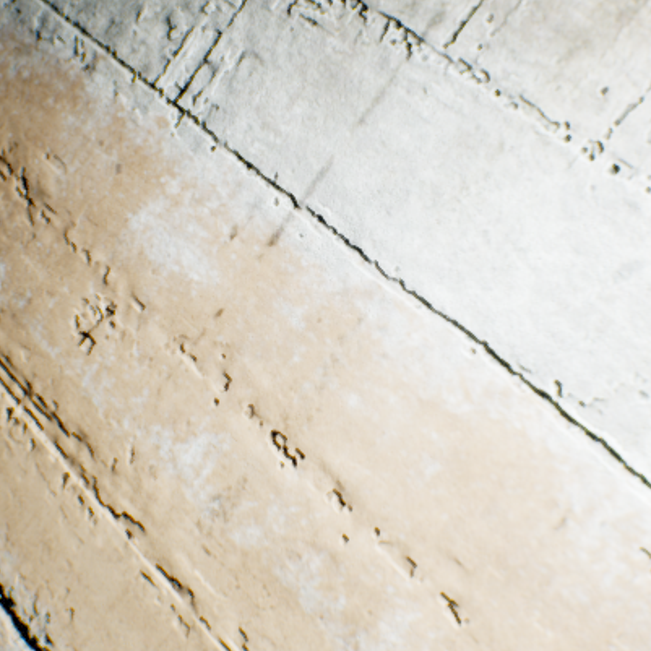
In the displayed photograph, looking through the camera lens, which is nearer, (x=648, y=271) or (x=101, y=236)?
(x=648, y=271)

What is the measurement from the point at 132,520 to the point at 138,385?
9.6 inches

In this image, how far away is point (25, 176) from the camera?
1064 mm

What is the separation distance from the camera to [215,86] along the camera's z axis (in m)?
0.94

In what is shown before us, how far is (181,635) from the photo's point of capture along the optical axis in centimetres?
96

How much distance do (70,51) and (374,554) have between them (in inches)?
44.5

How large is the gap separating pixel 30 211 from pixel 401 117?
0.78 m

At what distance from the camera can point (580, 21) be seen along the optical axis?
767mm

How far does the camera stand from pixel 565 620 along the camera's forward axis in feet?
2.60

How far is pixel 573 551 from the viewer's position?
31.0 inches

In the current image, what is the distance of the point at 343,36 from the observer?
2.87ft

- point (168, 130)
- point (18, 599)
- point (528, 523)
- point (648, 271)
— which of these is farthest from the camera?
point (18, 599)

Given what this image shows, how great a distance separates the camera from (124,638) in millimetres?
994

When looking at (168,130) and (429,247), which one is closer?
(429,247)

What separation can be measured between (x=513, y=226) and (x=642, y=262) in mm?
185

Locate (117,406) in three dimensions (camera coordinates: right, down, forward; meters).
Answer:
(-0.39, 0.15, 1.00)

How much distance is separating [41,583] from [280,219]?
2.74ft

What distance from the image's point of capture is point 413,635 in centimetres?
85

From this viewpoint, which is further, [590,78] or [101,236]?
[101,236]

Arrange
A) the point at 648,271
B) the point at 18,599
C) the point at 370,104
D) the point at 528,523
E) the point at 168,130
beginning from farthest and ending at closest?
1. the point at 18,599
2. the point at 168,130
3. the point at 370,104
4. the point at 528,523
5. the point at 648,271

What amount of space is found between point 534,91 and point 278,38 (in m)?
0.46

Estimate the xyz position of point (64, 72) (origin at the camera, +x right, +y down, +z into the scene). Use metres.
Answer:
(-0.55, -0.53, 1.04)

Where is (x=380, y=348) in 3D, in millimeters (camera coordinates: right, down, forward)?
(90, 33, 862)
